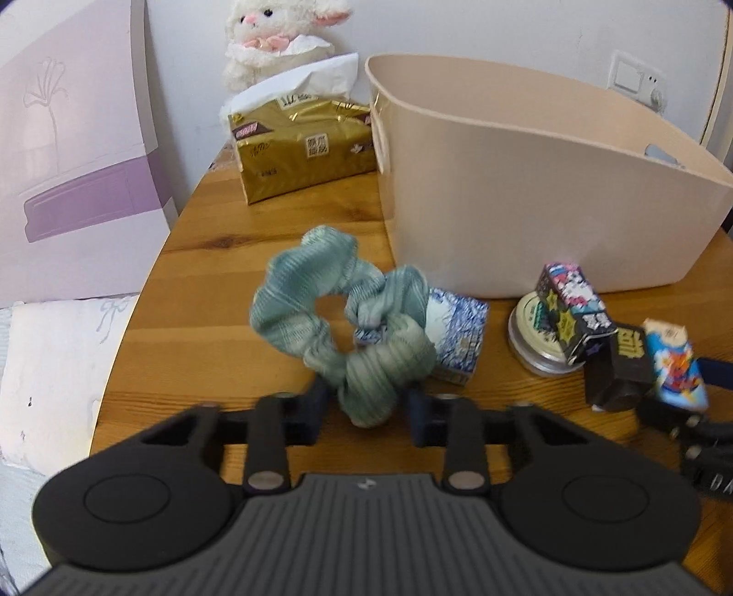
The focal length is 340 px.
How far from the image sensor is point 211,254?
9.92 inches

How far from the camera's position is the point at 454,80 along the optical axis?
0.264 meters

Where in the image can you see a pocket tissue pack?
(676, 364)

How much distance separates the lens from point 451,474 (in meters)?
0.063

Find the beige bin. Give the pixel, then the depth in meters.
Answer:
(526, 196), 0.140 meters

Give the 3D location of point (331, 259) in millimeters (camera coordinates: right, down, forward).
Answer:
(-16, -17, 146)

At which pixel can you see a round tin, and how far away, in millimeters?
(533, 339), 169 millimeters

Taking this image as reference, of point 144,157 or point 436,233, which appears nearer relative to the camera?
point 436,233

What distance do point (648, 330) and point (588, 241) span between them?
73 mm

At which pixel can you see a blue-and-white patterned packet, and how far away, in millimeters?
(460,337), 172 millimeters

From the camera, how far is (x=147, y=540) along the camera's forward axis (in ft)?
0.121

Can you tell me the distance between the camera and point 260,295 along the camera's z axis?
0.463 ft

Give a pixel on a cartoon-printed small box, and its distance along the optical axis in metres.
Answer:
[572,312], 0.150 metres

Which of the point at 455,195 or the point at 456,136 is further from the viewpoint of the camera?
the point at 455,195

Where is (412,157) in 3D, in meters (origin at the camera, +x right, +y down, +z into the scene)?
(0.020, -0.063, 0.142)

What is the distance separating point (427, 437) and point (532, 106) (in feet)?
1.100

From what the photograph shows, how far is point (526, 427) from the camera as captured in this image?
8.0cm

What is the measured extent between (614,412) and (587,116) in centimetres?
31.2

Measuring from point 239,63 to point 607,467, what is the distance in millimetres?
465

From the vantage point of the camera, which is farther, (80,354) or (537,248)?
(80,354)

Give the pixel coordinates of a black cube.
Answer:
(618, 369)

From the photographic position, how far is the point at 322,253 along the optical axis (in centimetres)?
14.4

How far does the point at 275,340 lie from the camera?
5.74 inches
